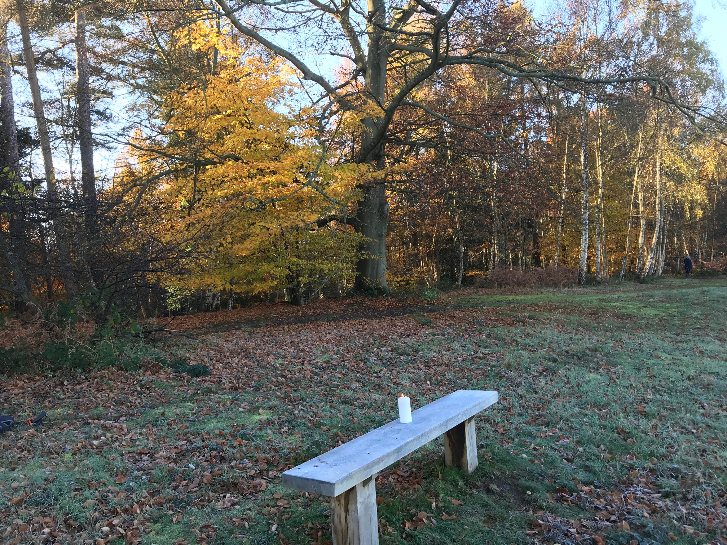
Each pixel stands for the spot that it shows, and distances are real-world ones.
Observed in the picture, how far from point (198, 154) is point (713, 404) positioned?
1110 centimetres

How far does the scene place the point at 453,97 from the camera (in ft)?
63.9

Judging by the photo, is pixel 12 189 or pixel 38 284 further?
pixel 38 284

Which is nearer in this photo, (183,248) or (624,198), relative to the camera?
(183,248)

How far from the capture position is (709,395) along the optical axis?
5523 millimetres

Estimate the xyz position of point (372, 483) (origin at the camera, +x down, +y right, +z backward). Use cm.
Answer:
(121, 5, -273)

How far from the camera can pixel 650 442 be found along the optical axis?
14.0 feet

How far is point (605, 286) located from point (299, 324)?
1419 centimetres

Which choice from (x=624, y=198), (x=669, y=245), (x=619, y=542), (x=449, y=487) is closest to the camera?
(x=619, y=542)

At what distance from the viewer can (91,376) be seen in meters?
6.12

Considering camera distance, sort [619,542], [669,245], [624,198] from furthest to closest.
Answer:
[669,245], [624,198], [619,542]

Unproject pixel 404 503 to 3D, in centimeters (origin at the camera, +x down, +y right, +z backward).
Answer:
(161, 28, -334)

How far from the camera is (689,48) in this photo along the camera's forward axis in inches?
825

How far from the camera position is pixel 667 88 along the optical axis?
9.56 meters

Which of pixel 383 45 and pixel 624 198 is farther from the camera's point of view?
pixel 624 198

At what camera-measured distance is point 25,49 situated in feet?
40.6

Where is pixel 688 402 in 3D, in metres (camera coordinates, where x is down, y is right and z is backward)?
(1.44, 3.60, -5.32)

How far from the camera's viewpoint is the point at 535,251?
27.8 meters

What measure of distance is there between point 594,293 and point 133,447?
15749 mm

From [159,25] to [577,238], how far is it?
23.7 meters

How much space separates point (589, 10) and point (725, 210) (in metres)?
20.0

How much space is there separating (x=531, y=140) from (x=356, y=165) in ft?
37.9

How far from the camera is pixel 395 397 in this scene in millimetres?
5910
